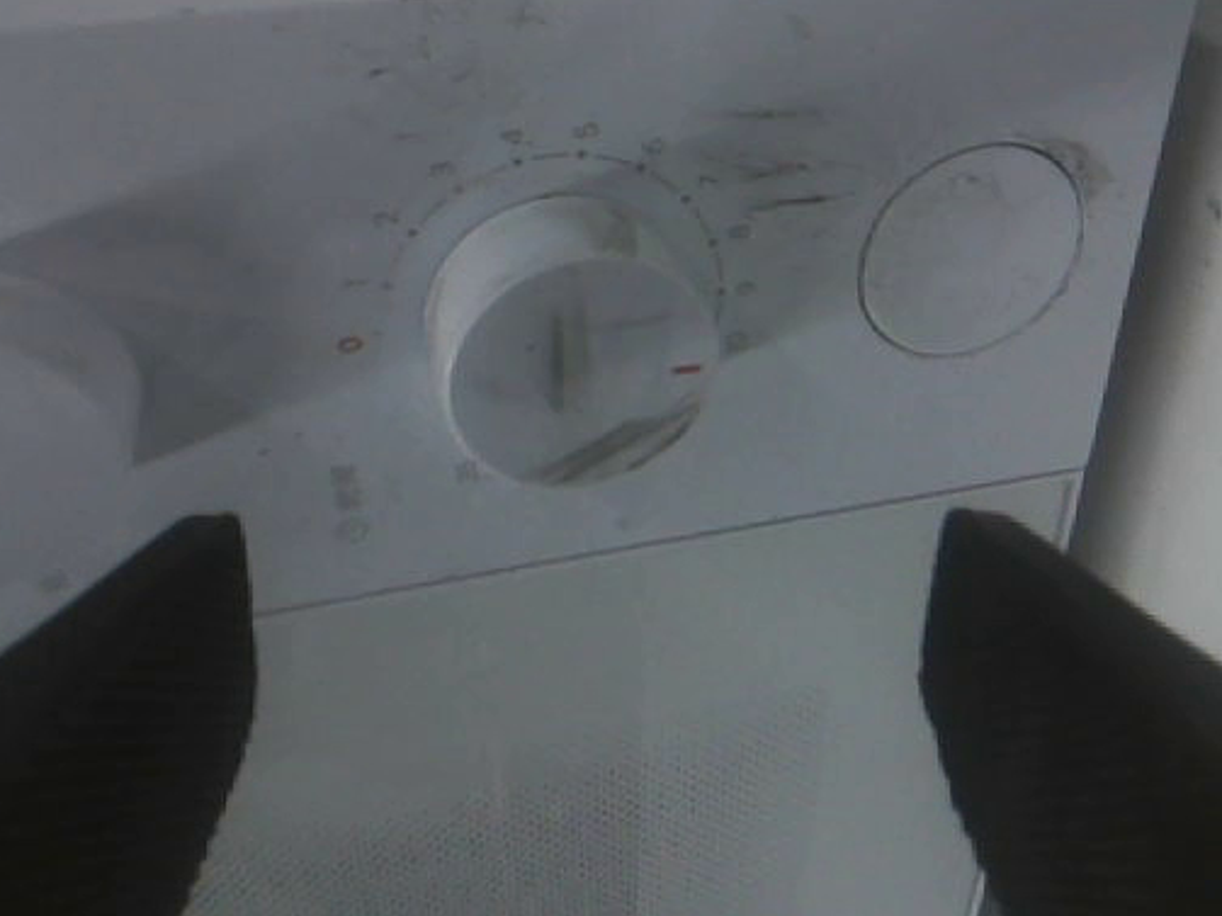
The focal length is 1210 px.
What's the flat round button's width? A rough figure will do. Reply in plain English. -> The width across the flat round button works out to 4cm.
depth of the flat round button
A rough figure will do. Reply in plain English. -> From where the picture was taken, the flat round button is about 18cm away.
